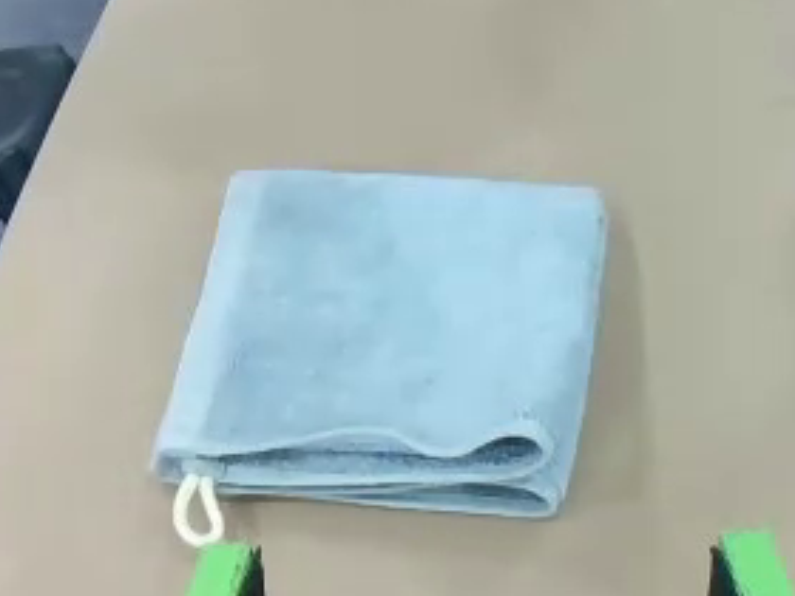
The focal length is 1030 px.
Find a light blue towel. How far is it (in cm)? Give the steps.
Location: (387, 353)
Opposite edges: (193, 323), (592, 356)
Apparent size = √((592 − 193)² + (356 − 323)²) = 400 px
Physical size ≈ 17.8 cm
Depth = focal length × physical size ÷ apparent size = 1030 × 17.8 ÷ 400 = 45.8 cm
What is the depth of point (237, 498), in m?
0.42
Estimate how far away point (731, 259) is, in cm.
47.5
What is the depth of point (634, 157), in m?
0.52
